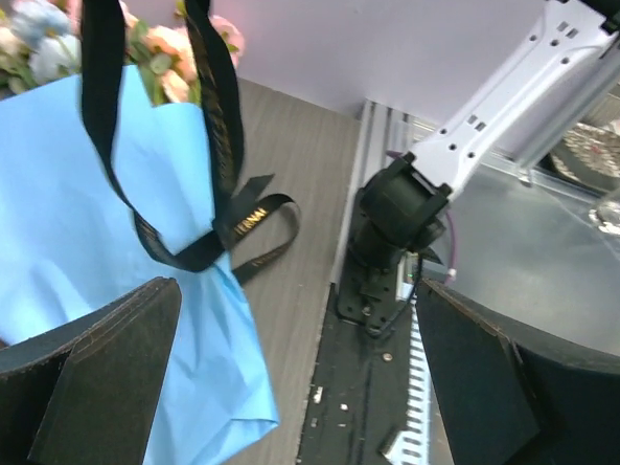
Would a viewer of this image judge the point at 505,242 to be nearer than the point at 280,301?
No

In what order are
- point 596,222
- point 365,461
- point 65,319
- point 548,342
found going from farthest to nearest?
point 596,222
point 365,461
point 65,319
point 548,342

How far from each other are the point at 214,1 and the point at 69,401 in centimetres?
65.8

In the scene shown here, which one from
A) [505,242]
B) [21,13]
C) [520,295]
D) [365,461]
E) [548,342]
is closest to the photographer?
[548,342]

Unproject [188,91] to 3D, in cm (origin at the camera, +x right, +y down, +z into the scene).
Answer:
(-15.8, -18.3, 53.3)

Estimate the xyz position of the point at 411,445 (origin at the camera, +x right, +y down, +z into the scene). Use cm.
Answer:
(9.9, 20.9, 39.8)

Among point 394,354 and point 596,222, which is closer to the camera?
point 394,354

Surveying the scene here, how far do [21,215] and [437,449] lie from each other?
0.436 m

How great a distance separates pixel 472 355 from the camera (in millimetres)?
103

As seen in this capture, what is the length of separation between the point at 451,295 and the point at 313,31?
59.5 cm

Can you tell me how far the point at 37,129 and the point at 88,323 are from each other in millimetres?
308

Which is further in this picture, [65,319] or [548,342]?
[65,319]

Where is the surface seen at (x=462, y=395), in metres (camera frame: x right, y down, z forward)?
(0.041, 0.044, 0.109)

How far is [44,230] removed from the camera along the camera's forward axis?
334 mm

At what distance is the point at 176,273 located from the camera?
35.2cm

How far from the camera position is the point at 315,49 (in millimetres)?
643

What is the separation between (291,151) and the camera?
58.6 centimetres

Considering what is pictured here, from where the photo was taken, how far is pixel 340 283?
47.4cm

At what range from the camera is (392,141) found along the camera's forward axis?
0.654 m

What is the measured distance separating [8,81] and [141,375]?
551 millimetres

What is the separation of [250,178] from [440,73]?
1.165 feet

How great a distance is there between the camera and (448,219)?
0.586m

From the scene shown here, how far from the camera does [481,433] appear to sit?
98mm
